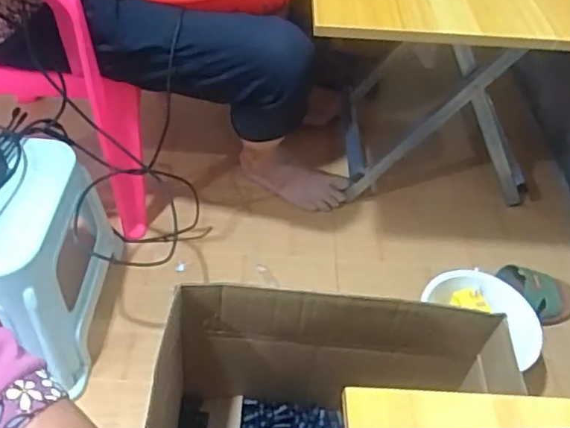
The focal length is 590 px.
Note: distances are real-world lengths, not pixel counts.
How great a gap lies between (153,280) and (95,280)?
0.637ft

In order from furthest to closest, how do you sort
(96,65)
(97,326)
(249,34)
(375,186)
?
1. (375,186)
2. (97,326)
3. (96,65)
4. (249,34)

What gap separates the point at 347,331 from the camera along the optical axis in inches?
28.90

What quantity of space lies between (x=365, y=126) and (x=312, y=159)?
0.209 m

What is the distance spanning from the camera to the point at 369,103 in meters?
1.366

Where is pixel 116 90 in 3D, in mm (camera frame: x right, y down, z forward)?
(-281, -206, 956)

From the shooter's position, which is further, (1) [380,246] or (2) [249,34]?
(1) [380,246]

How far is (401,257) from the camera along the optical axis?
1.126 metres

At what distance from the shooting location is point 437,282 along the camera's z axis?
96.9cm

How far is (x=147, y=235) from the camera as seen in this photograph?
1130 millimetres

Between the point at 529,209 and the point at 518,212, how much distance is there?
24 millimetres

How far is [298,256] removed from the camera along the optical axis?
1119 mm

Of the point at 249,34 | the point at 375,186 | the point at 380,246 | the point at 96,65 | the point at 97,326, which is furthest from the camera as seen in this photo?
the point at 375,186

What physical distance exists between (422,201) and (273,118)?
47.9cm

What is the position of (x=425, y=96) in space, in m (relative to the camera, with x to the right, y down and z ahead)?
(0.320, -0.272, 1.348)

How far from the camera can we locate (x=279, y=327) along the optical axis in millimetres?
741

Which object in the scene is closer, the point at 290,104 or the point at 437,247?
the point at 290,104

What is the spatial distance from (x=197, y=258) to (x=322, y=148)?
0.387 metres

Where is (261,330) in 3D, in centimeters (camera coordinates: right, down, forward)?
(-2.9, 14.1, 75.3)

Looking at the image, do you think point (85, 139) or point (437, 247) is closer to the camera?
point (85, 139)

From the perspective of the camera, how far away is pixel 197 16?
823mm

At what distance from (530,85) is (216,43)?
0.966 metres

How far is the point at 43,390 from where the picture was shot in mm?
317
